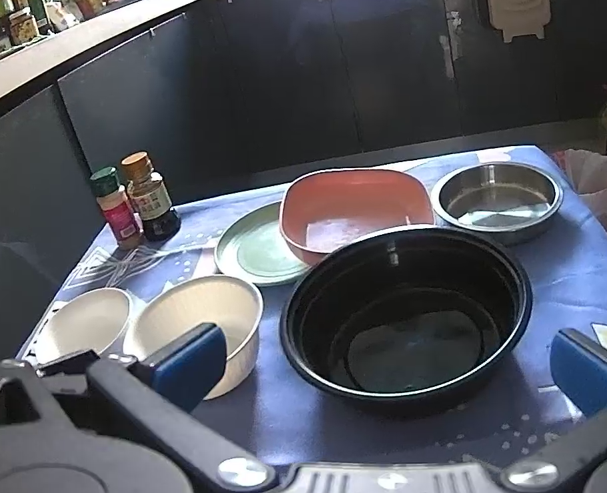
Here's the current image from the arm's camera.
### Which object has the greater depth, pixel (17, 339) or pixel (197, 136)?
Pixel (197, 136).

### Depth estimate for pixel (460, 125), please.
Approximately 156 centimeters.

### Of the two, pixel (229, 1) and pixel (489, 234), which one is farther back?
Pixel (229, 1).

### Next, the distance between pixel (229, 1) and pixel (17, 339).
Approximately 120 centimeters.

### How far is pixel (475, 88) from me, looking through this camera?
Approximately 147 centimeters.

